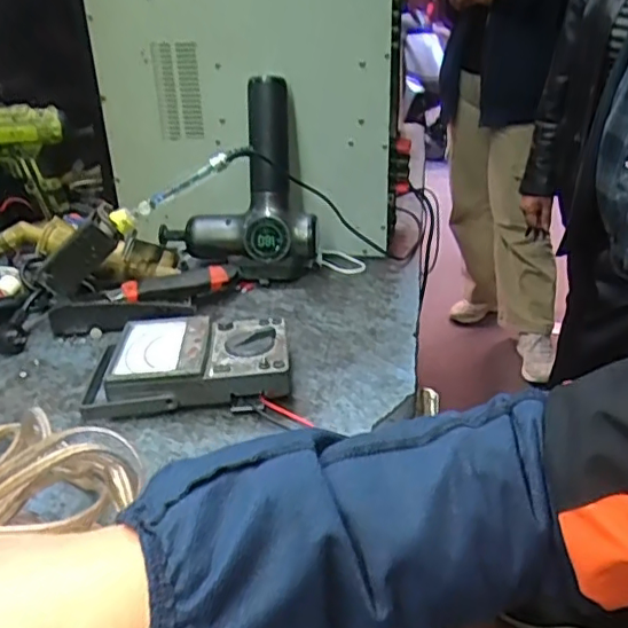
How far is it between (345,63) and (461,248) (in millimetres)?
1787

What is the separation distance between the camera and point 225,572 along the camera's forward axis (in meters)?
0.267

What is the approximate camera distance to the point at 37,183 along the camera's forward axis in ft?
2.955

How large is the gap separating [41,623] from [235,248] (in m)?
0.636

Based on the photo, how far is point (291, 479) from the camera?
299 mm

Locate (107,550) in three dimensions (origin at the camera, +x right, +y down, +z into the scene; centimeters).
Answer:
(-8.9, 10.1, 27.9)

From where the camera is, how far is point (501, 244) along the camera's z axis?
2.279 metres

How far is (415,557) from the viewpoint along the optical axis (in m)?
0.303

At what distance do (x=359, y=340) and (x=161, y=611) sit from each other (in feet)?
1.541

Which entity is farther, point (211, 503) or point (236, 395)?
point (236, 395)

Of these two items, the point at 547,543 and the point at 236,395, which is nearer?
the point at 547,543

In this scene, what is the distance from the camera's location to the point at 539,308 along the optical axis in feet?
7.053

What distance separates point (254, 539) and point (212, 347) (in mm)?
368

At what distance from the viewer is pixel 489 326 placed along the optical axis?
2.517 meters

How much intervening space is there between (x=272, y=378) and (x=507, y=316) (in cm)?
177.1

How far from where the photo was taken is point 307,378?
2.125ft

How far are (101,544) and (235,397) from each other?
31.4 centimetres

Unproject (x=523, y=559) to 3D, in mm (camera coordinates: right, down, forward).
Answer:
(103, 122, 322)

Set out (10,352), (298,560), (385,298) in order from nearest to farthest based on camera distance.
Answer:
1. (298,560)
2. (10,352)
3. (385,298)

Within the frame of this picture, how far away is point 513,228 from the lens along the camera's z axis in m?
2.320

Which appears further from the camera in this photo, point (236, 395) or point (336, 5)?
point (336, 5)

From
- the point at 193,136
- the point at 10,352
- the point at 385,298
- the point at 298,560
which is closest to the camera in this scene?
the point at 298,560

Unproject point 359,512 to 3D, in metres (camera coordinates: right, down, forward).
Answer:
(0.021, 0.094, 0.308)
